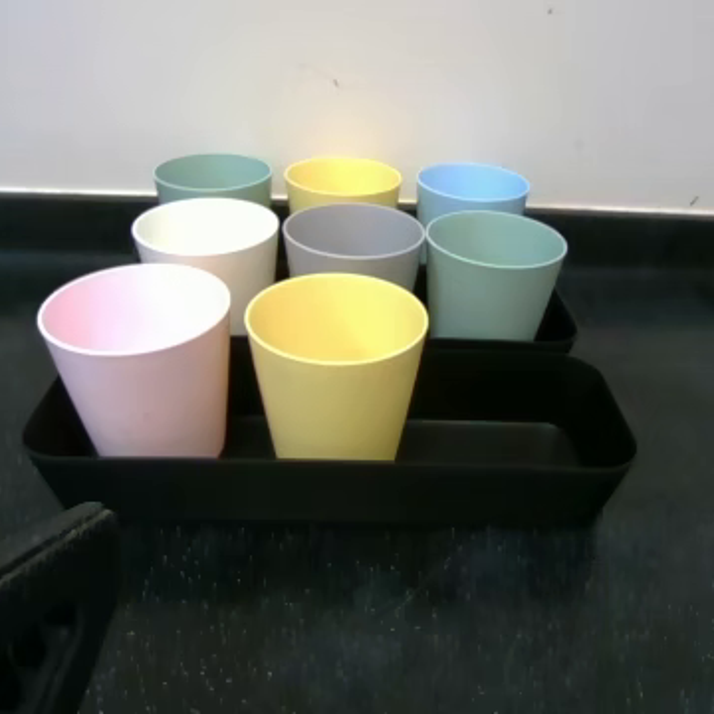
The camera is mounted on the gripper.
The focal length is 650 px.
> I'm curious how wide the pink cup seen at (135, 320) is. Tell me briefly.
Somewhere near 2.6 inches.
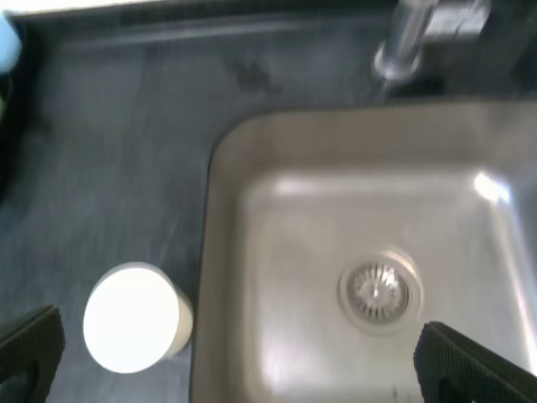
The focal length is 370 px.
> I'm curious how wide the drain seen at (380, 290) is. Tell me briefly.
Somewhere near 4.3 inches.
